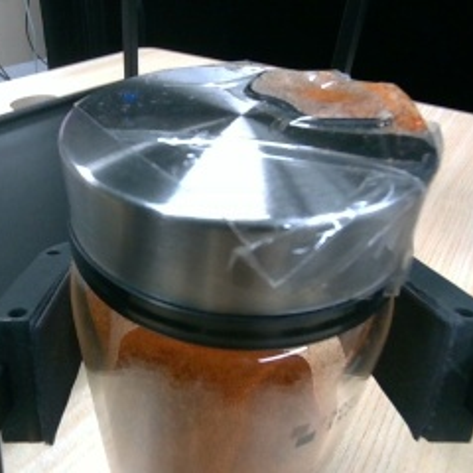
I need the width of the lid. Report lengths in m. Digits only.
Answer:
0.051
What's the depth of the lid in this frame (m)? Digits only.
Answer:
0.060
